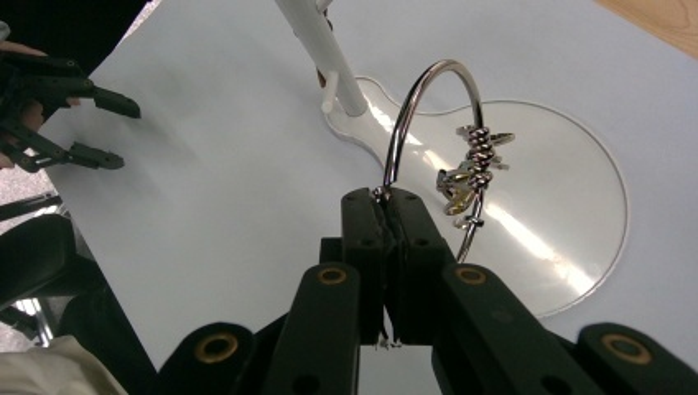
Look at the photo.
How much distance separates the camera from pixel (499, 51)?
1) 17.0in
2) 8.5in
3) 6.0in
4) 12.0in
4

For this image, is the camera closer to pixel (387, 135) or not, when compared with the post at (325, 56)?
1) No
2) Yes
1

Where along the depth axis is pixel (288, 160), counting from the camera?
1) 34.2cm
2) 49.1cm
1

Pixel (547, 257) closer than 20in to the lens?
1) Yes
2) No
1

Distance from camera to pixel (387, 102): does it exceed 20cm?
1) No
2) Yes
2

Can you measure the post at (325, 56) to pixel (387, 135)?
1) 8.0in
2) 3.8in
2

